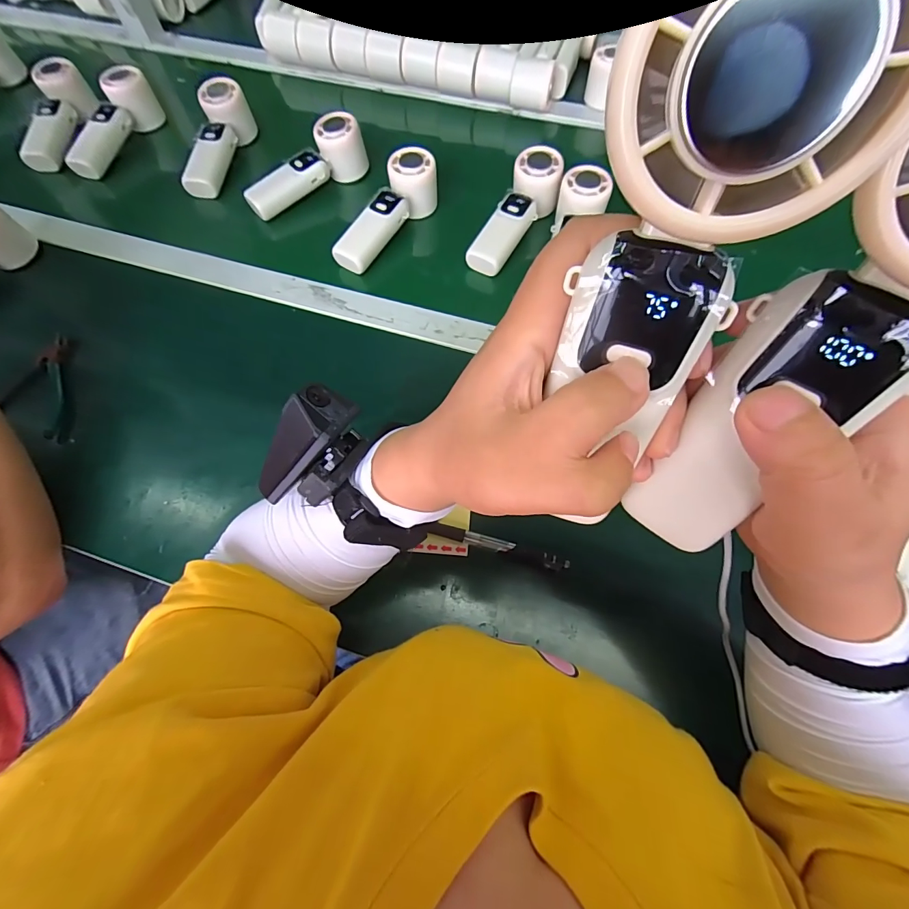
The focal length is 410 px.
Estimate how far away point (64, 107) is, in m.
0.538
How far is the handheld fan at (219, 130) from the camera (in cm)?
53.4
